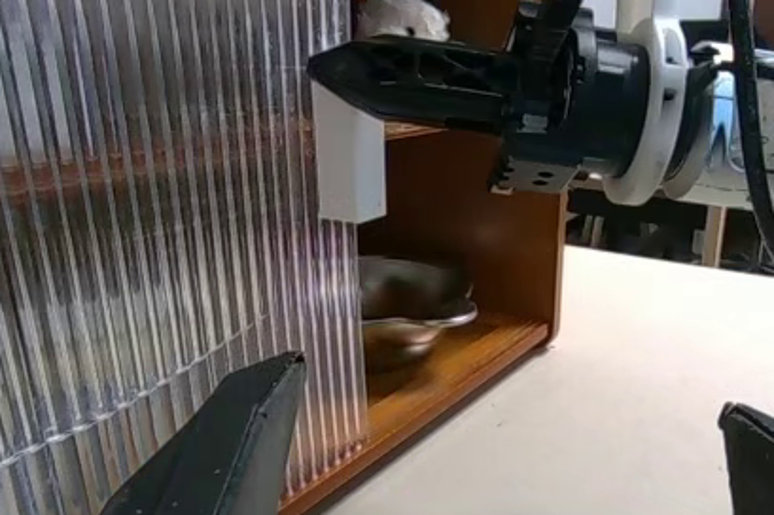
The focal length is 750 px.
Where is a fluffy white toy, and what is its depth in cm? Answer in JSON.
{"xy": [392, 10], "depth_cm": 37.4}
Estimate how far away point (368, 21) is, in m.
0.383
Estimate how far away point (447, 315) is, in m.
0.472
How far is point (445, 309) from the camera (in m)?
0.479
